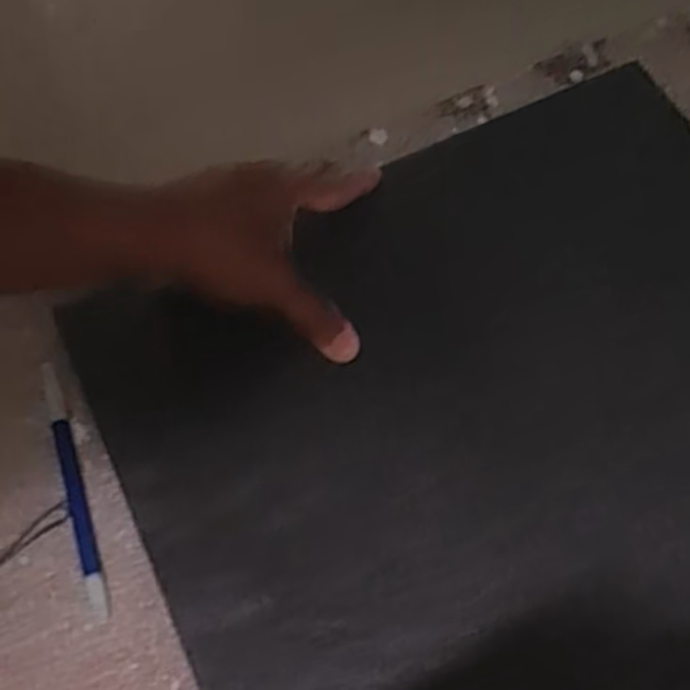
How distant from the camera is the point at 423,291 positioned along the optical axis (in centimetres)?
45.7

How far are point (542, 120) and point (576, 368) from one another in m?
0.168

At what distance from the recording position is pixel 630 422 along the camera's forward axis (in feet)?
1.405

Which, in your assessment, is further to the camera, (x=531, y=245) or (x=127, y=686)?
(x=531, y=245)

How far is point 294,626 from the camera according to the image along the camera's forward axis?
38.8 cm

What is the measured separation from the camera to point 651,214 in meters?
0.458

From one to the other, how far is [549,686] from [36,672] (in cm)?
24.4

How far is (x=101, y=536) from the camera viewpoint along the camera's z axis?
42.8cm

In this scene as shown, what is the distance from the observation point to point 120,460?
1.360 ft

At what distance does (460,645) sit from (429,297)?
0.598ft

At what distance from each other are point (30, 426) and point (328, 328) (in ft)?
0.578

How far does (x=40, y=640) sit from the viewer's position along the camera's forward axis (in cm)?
40.8

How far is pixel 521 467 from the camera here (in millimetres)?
427

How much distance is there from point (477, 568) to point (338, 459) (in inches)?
3.46

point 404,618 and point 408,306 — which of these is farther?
point 408,306

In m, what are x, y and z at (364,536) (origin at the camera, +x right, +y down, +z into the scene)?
(0.010, 0.096, 0.411)

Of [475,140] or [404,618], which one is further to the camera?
[475,140]

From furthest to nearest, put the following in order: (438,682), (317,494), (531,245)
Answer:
(531,245)
(317,494)
(438,682)

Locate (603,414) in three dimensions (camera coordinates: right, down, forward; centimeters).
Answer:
(13.7, 3.7, 43.2)

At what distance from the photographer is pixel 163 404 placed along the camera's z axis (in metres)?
0.419

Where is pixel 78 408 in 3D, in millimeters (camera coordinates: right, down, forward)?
(-149, 36, 464)

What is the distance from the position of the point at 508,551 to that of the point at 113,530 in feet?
0.664

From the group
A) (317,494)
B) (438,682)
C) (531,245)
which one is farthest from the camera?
(531,245)
